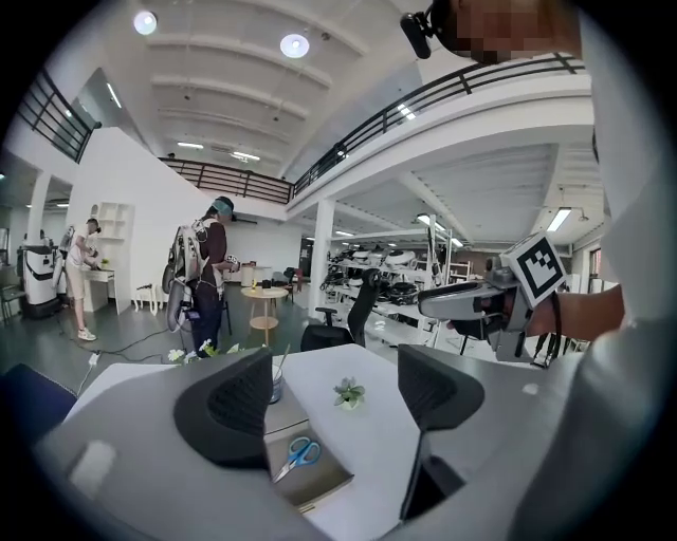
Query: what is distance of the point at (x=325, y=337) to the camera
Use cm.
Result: Approximately 117.0 centimetres.
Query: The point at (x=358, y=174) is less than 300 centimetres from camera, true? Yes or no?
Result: yes
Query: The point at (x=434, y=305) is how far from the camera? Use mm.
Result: Estimated at 184 millimetres.
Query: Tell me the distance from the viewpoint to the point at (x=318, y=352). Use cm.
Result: Estimated at 71.5 centimetres.
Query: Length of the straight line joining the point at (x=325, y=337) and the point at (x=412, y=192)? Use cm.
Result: roughly 293.3 centimetres
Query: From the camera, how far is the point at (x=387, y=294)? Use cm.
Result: Depth: 195.5 centimetres.
